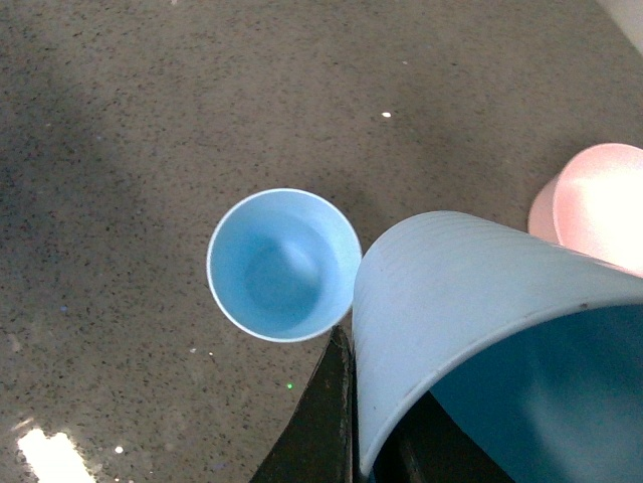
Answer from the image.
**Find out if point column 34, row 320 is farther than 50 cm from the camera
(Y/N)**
N

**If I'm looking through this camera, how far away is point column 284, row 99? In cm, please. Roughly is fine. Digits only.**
30

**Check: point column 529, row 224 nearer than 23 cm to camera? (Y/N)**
N

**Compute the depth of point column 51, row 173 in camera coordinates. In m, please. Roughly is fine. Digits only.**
0.26

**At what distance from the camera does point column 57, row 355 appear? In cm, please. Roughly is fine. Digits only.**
24

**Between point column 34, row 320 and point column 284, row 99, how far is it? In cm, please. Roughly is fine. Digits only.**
22

